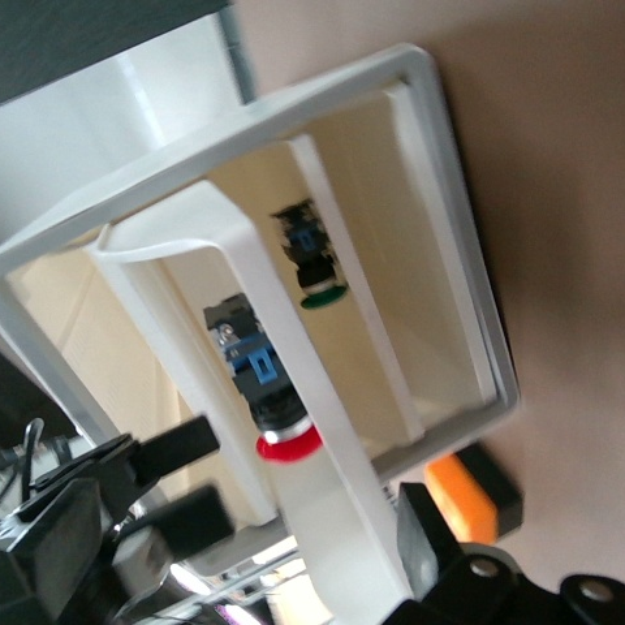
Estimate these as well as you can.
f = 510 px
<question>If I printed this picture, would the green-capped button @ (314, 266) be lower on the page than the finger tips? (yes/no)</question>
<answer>no</answer>
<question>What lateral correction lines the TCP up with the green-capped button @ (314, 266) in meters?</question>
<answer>right: 0.036 m</answer>
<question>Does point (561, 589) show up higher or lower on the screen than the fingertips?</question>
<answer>lower</answer>
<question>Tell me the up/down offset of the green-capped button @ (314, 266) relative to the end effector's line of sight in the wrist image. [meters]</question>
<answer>up: 0.082 m</answer>
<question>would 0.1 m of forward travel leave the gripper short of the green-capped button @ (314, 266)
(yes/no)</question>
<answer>yes</answer>
